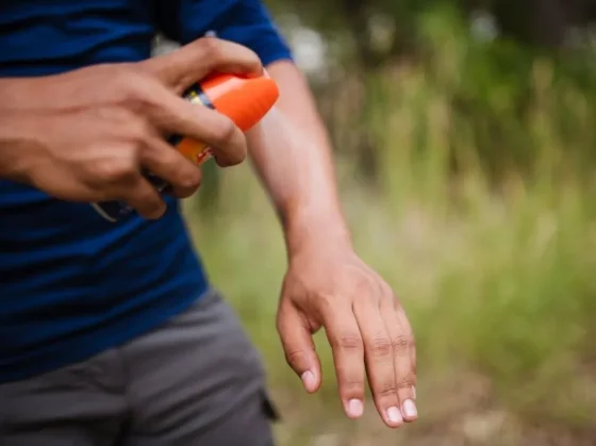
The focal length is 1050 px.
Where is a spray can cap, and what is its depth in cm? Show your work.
Position in the image: (242, 97)
Opposite edges: (202, 88), (274, 103)
Span in the image = sqrt((274 - 202)^2 + (103 - 88)^2) = 74 px
Actual span ≈ 5.8 cm
Depth = focal length * actual span / span in the image = 1050 * 5.8 / 74 = 82.3 cm
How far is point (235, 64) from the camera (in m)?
0.823
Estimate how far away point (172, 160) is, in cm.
78.4
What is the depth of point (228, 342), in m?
1.085
